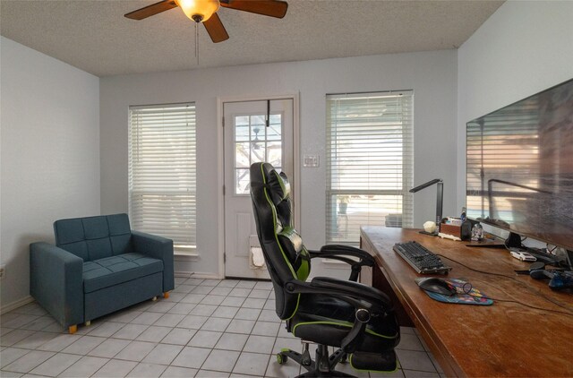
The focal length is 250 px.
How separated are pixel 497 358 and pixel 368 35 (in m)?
2.46

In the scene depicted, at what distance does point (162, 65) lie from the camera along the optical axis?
2873 millimetres

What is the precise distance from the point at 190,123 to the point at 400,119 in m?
2.40

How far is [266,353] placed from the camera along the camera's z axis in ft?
5.72

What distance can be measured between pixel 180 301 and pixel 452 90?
11.3 feet

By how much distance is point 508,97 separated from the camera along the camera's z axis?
5.90ft

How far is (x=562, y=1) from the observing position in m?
1.37

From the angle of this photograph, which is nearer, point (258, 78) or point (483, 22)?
point (483, 22)

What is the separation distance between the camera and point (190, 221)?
10.1 feet

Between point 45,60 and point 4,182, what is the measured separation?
4.30 feet

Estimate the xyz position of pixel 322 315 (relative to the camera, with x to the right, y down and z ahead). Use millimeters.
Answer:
(178, 622, 1236)

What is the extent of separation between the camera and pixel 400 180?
8.82ft

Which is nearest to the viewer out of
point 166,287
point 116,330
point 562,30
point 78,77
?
point 562,30

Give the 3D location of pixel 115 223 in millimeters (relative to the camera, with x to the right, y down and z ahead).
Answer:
(-1823, 368, 2691)

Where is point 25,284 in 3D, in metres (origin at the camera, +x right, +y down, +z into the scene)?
(-2.54, 0.93, 2.45)

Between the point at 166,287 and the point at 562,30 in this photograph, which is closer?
the point at 562,30

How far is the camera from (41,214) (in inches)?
101

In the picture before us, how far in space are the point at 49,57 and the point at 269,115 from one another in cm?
237

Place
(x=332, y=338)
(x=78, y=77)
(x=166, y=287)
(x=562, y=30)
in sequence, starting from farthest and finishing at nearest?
1. (x=78, y=77)
2. (x=166, y=287)
3. (x=562, y=30)
4. (x=332, y=338)

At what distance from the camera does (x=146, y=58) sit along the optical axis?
2697mm

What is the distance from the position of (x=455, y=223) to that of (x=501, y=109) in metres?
0.81

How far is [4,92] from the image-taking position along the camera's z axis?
228 cm
